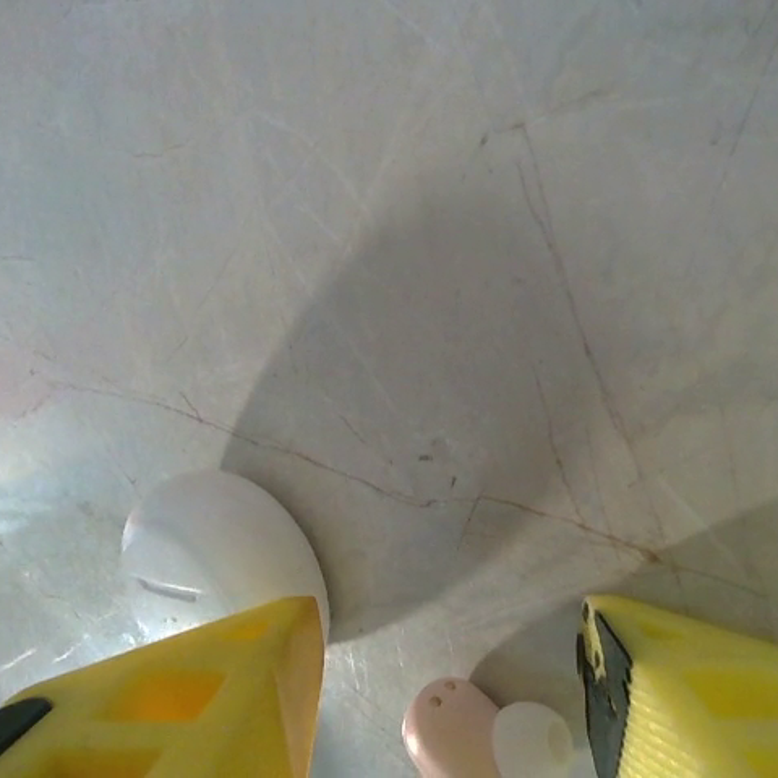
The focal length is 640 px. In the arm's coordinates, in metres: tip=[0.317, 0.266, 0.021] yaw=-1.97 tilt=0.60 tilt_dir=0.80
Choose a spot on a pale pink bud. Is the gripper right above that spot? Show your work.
Pale pink bud: at (449, 726)
Going straight down, the gripper lands at: (490, 594)
Gap right in the picture ≈ -0.003 m
Gap up in the picture ≈ -0.021 m
Picture right, in the arm's axes = (cos(yaw), sin(yaw)) = (cos(-1.97), sin(-1.97)) = (-0.389, -0.921)
Picture up, in the arm's axes = (-sin(yaw), cos(yaw)) = (0.921, -0.389)
Move = gap right × picture right + gap up × picture up = -0.003 × (-0.389, -0.921) + (-0.021) × (0.921, -0.389) = (-0.018, 0.011) m
New position = tip + move = (0.317, 0.266) + (-0.018, 0.011) = (0.299, 0.277) m
Length of the move = √((-0.018)² + 0.011²) = 0.021 m
Lined up (within 0.02 m)? 0.021 ≥ 0.02, so no
